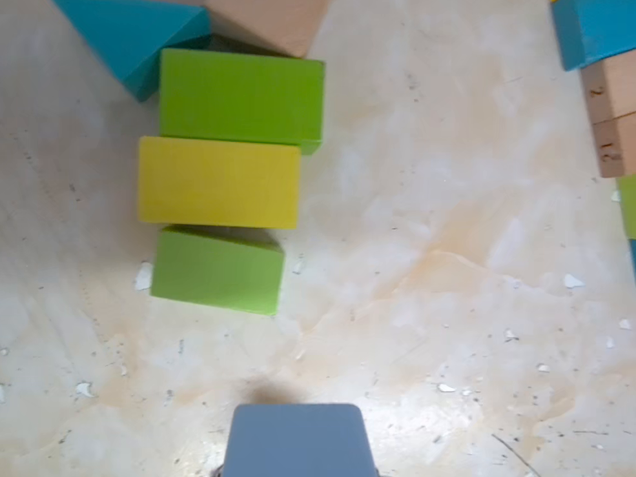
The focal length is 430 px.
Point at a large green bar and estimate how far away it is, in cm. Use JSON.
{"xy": [215, 270], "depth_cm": 16.7}
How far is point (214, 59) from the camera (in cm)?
15.6
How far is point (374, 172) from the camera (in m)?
0.194
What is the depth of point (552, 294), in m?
0.208
